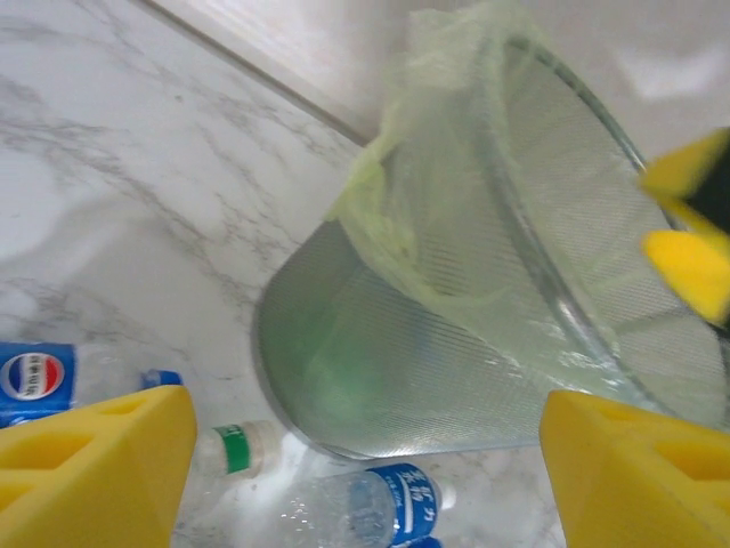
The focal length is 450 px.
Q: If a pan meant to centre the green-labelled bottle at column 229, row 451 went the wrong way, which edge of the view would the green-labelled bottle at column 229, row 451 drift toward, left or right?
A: left
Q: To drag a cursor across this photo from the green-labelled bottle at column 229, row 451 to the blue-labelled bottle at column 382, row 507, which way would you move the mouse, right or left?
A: right
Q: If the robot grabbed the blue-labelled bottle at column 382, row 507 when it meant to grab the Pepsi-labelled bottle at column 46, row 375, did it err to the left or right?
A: right
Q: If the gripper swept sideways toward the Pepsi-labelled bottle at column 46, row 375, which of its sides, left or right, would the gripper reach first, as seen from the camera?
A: right
